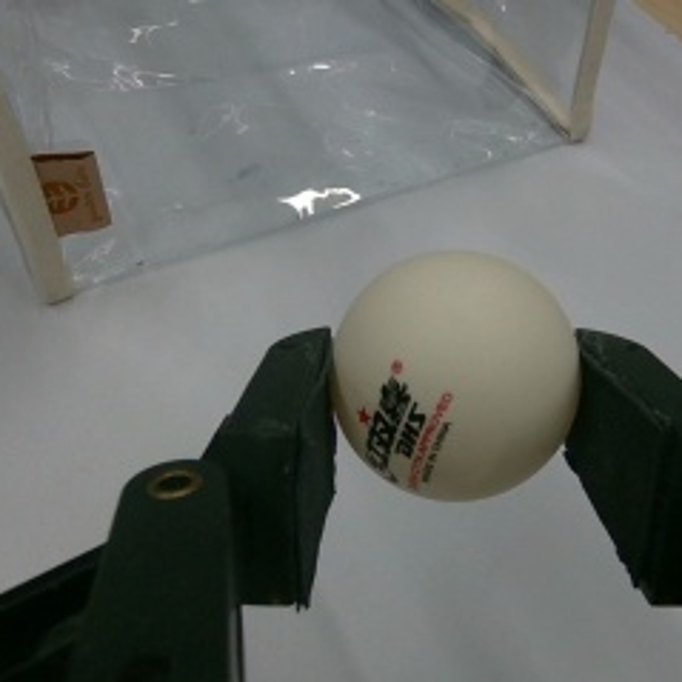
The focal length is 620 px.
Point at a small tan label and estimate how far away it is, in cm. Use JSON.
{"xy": [67, 169], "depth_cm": 18.7}
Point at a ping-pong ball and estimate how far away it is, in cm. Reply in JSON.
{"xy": [455, 378], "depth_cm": 7.0}
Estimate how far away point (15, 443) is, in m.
0.19
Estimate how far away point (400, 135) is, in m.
0.29
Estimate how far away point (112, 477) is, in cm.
18.9
